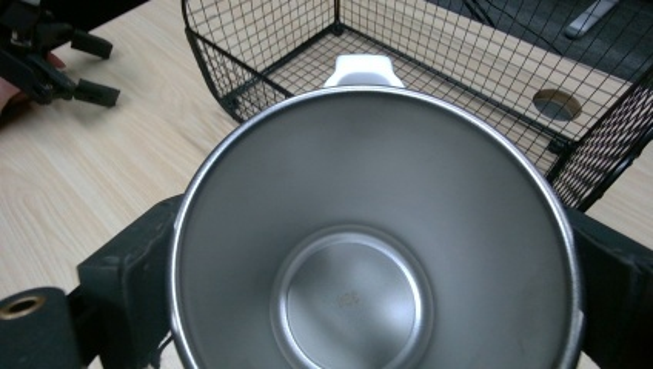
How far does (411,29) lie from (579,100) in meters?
0.213

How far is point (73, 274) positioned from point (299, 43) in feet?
1.160

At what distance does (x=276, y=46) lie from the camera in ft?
1.430

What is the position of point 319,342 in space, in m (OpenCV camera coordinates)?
(-0.002, 0.046, 0.096)

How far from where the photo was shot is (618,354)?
0.061 meters

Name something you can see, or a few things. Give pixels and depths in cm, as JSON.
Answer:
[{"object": "mug", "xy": [370, 231], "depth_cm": 10.5}, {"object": "basket", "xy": [254, 46], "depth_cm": 43.8}]

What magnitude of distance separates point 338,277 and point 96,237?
295mm

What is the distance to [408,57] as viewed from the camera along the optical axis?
411 millimetres

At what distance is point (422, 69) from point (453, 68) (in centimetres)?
3.6

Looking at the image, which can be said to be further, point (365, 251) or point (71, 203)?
point (71, 203)

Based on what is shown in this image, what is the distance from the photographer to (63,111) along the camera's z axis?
0.395 metres

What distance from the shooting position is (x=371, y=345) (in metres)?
0.095

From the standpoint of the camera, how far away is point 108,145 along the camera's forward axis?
36.3cm

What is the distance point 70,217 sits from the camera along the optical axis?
1.043 feet

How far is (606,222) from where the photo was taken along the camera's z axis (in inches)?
11.42

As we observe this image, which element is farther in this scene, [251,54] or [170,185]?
[251,54]

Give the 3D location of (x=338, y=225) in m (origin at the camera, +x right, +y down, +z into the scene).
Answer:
(0.004, 0.013, 0.104)

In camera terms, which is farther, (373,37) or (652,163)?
(373,37)
